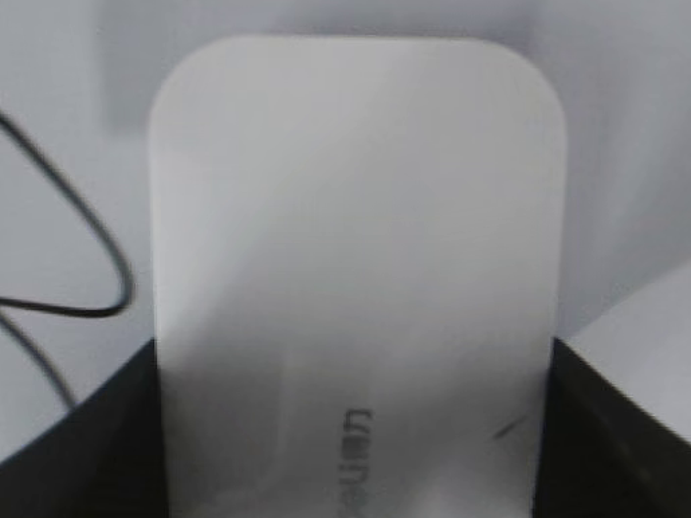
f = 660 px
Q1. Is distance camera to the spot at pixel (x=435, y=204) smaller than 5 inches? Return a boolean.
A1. True

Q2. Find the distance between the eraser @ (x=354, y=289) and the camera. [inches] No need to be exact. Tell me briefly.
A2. The eraser @ (x=354, y=289) sits 4 inches from the camera.

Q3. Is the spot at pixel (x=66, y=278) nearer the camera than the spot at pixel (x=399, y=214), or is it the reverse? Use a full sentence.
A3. Depth-wise, of the spot at pixel (x=66, y=278) and the spot at pixel (x=399, y=214), the nearer is the spot at pixel (x=399, y=214).

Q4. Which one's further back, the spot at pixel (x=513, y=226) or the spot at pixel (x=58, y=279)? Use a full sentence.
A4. In this photo, of the spot at pixel (x=513, y=226) and the spot at pixel (x=58, y=279), the more distant one is the spot at pixel (x=58, y=279).

